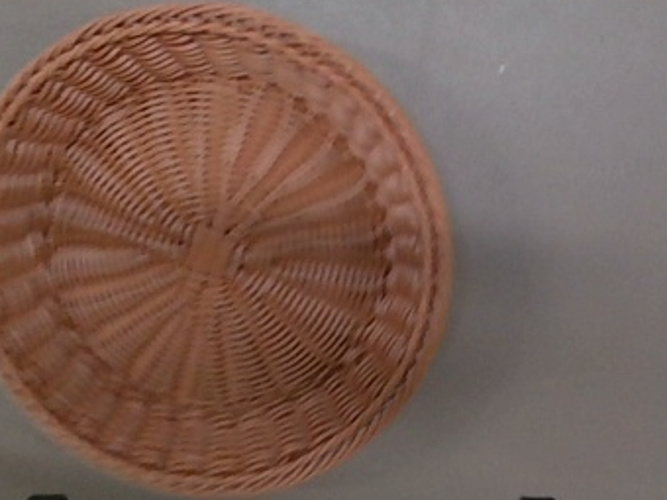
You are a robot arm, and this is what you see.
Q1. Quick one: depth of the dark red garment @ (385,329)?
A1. No dark red garment visible

Q2. i need the depth for point (236,473)
A2. 476 millimetres

Q3. Estimate how far from the lens the basket @ (205,250) is.
A3. 488 millimetres

Q4. What depth does the camera see point (461,122) at?
A4. 471 millimetres

